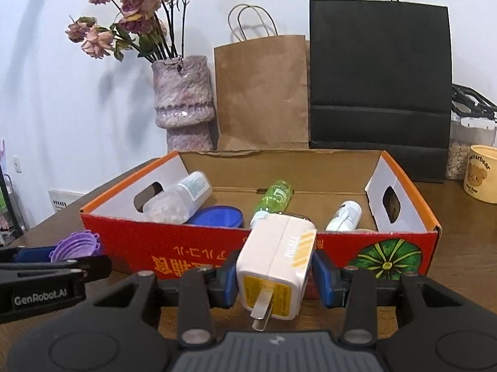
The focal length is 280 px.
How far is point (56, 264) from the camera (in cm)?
12.0
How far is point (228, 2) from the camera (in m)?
0.52
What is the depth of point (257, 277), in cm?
11.2
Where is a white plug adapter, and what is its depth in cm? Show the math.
Location: (274, 258)
Opposite edges: (236, 265), (306, 279)
Span in pixels = √((306 − 236)² + (279 − 265)²) = 71 px
Real span ≈ 3.1 cm
Distance = focal length × real span ÷ span in pixels = 280 × 3.1 ÷ 71 = 12.2 cm
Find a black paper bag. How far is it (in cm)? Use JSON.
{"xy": [381, 60], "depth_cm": 40.7}
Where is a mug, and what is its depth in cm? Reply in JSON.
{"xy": [492, 170], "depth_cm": 34.2}
